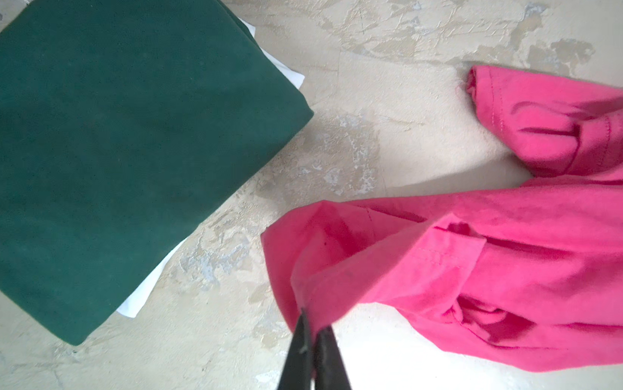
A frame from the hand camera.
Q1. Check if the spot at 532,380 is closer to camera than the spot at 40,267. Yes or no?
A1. No.

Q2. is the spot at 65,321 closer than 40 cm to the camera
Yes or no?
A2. Yes.

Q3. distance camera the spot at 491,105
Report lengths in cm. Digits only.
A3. 21.6

